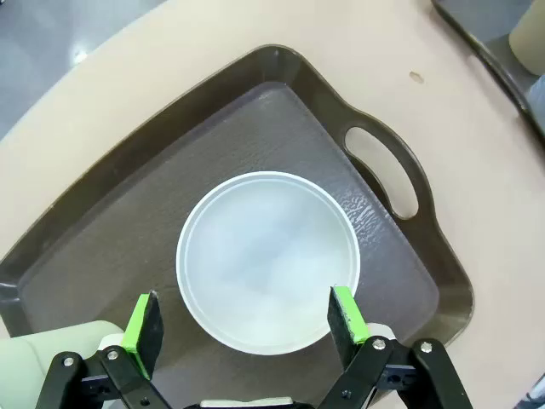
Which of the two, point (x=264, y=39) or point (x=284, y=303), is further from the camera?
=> Point (x=264, y=39)
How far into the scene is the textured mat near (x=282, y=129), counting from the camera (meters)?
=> 0.252 m
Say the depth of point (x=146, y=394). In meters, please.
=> 0.069 m
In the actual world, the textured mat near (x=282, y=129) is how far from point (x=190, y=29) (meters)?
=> 0.152 m
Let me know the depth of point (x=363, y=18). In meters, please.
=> 0.265 m
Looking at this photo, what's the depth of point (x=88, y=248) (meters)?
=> 0.249 m
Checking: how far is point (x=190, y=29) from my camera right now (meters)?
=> 0.275 m
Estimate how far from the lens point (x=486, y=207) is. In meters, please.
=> 0.236 m
